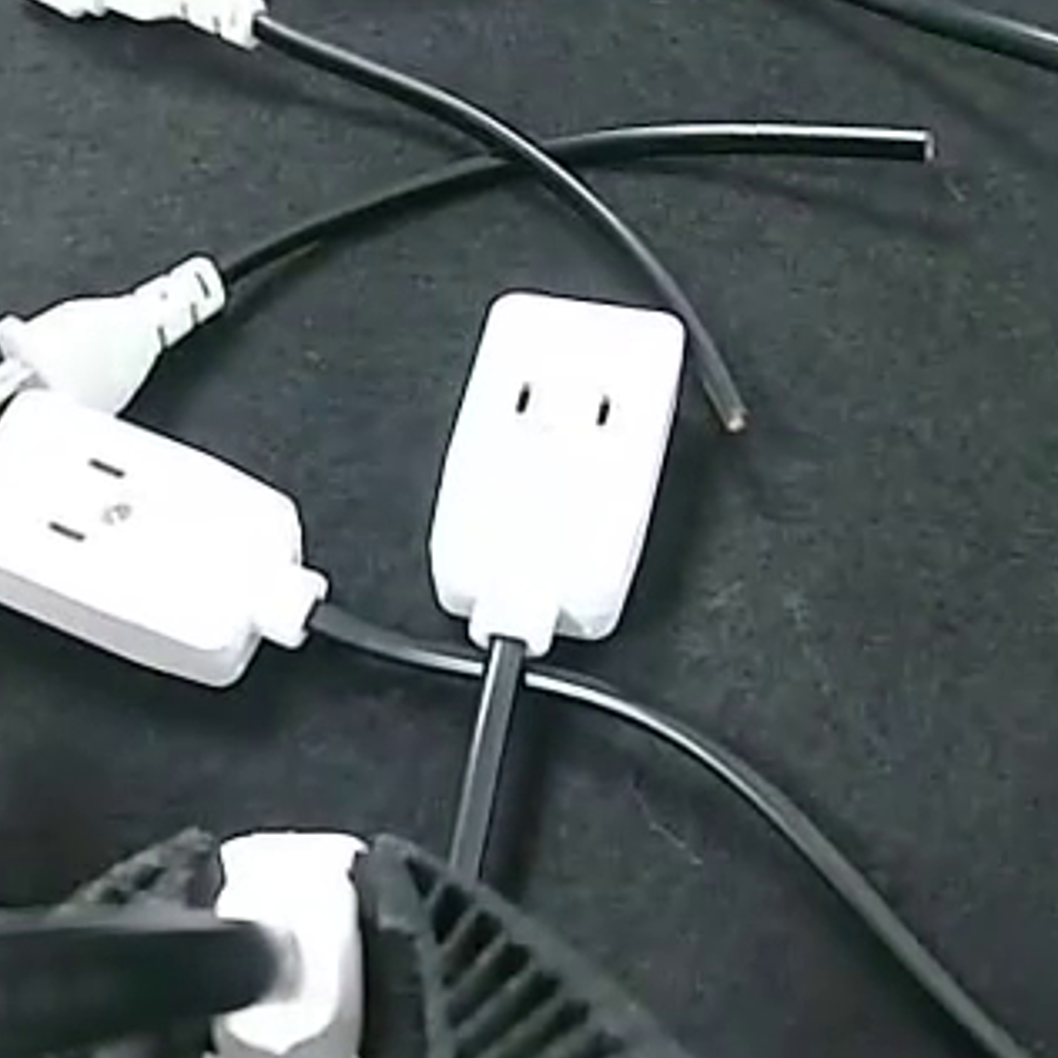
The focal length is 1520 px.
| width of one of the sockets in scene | 0.031 m. |
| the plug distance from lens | 0.122 m. |
